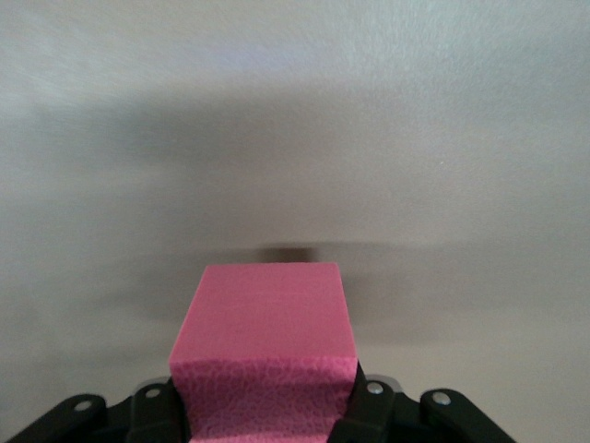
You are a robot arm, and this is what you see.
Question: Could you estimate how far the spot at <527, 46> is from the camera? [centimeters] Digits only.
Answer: 14.5

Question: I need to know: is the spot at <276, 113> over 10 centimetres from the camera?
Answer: yes

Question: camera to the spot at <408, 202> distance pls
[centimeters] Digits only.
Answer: 17.2

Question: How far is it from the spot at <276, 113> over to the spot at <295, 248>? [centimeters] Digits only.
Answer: 6.8

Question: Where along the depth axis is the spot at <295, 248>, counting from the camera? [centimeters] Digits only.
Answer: 18.5

